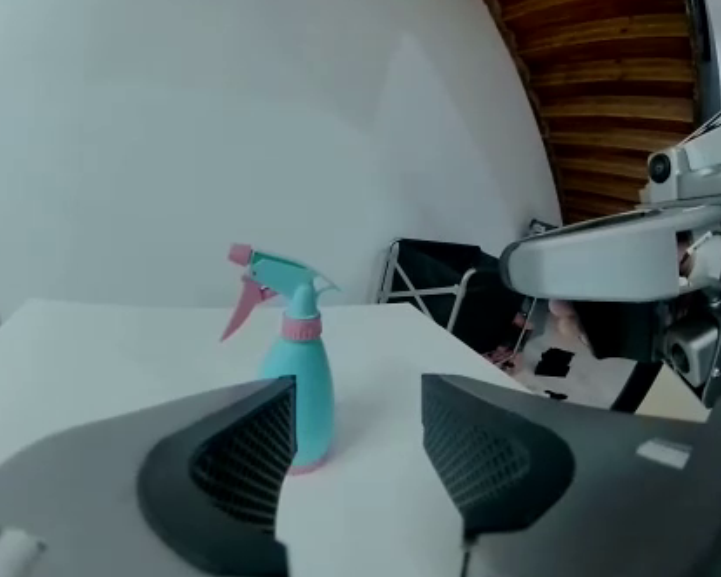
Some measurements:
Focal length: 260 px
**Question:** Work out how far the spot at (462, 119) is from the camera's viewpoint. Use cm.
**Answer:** About 130.3 cm.

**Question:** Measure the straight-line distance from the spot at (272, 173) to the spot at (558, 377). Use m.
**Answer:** I'd say 2.309 m.

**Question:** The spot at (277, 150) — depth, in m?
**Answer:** 0.951 m from the camera.

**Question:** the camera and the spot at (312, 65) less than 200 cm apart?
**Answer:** yes

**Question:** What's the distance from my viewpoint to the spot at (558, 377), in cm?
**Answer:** Roughly 169.9 cm from the viewpoint.

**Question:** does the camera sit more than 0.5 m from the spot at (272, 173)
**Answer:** yes

